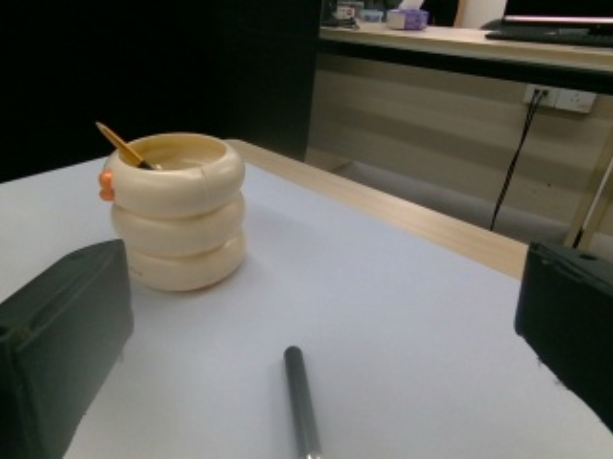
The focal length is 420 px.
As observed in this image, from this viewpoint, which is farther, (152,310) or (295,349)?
(152,310)

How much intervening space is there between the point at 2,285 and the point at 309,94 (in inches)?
46.42

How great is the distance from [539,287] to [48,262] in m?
0.366

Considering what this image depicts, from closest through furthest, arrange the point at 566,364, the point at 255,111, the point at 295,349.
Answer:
the point at 566,364 < the point at 295,349 < the point at 255,111

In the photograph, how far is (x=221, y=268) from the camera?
1.044ft

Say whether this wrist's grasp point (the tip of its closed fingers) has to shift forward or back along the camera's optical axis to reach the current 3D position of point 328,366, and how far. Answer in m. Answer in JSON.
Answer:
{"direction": "forward", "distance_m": 0.149}

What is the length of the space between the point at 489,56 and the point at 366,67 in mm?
603

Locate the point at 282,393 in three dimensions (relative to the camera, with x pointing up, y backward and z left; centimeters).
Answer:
(-9.6, -24.3, 1.4)

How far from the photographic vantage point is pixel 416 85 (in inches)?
56.57

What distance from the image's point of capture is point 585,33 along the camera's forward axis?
1.431 metres

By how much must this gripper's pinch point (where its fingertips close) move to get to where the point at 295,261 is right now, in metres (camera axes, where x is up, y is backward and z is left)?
(-0.021, -0.246, 0.013)

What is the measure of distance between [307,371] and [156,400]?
0.295 feet

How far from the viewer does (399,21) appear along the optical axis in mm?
1658

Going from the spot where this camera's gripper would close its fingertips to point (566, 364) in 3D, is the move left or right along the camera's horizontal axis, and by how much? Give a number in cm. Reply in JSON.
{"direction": "right", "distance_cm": 4.7}

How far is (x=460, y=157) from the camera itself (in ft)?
4.705

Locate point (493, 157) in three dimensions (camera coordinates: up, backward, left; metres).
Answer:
(0.232, -1.366, -0.600)

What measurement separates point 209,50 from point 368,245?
0.791 metres

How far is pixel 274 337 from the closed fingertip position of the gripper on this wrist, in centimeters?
18.2

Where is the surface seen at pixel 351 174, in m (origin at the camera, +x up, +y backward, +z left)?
(0.227, -1.743, -0.185)

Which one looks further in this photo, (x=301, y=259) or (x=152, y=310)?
(x=301, y=259)

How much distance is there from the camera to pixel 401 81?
1.463m

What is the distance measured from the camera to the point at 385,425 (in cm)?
22.8

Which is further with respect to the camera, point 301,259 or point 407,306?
point 301,259

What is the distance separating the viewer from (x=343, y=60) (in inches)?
61.91

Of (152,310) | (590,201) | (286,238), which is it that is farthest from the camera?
(590,201)

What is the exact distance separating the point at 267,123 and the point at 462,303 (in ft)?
3.287

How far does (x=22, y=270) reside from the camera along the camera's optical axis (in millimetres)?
328
